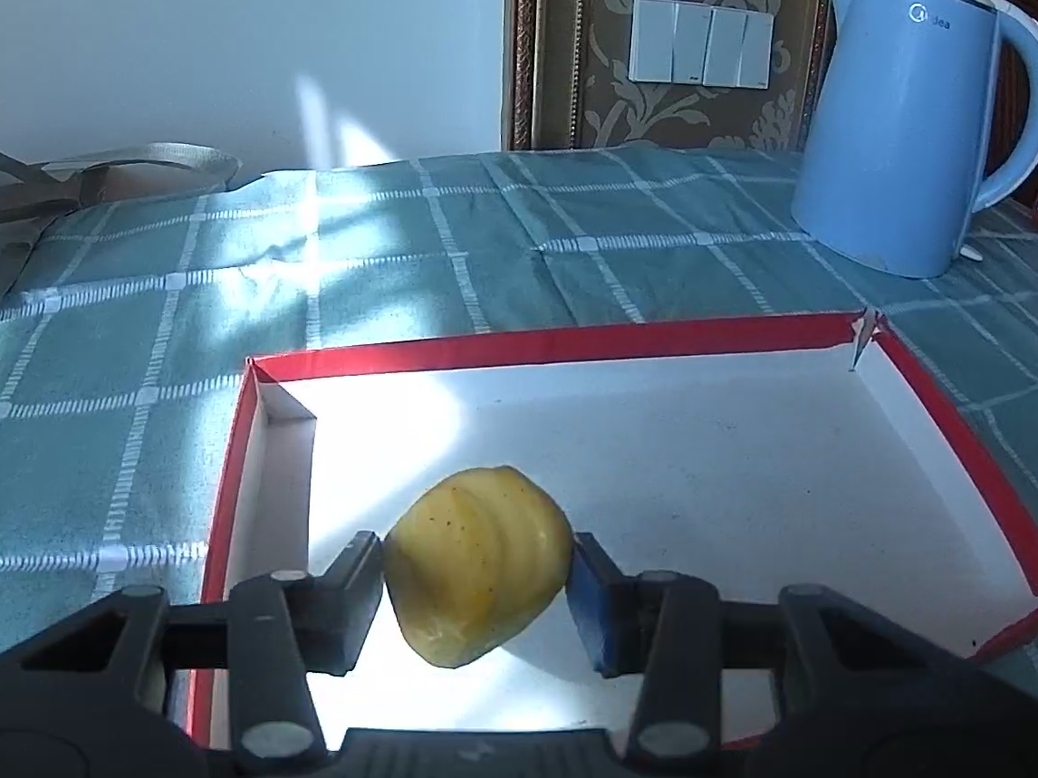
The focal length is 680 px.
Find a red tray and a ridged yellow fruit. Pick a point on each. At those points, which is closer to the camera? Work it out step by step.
Red tray: at (961, 442), depth: about 25.1 cm
Ridged yellow fruit: at (478, 578), depth: about 13.3 cm
Compare the depths: 13.3 < 25.1
Closer to the camera: ridged yellow fruit
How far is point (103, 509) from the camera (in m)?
0.252
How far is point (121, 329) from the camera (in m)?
0.357
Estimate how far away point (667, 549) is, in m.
0.246
